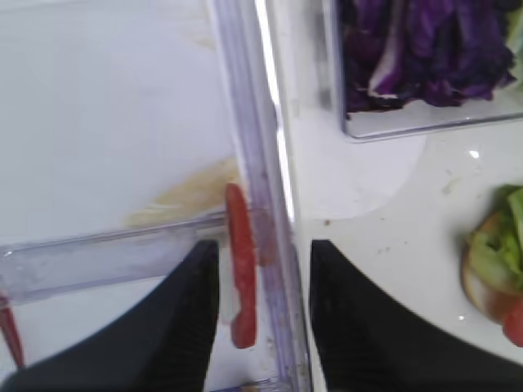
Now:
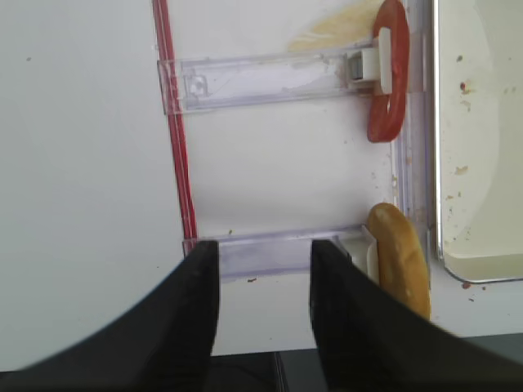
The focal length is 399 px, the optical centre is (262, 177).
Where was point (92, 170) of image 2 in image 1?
out of view
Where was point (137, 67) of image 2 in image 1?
out of view
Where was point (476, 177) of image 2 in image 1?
hidden
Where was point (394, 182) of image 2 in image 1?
[269, 343]
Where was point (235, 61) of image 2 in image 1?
[64, 243]
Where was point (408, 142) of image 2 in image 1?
[280, 305]
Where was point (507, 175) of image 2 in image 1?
hidden
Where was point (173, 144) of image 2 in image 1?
[5, 334]
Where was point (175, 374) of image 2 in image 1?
on the gripper
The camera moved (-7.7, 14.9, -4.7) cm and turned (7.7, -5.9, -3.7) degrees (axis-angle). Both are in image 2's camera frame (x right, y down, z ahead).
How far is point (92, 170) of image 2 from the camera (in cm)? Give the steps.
Same point in image 1: out of view, so can't triangulate
Depth by eye ≈ 30.7 cm
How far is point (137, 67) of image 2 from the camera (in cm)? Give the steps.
Same point in image 1: out of view, so can't triangulate
Depth by eye ≈ 29.2 cm
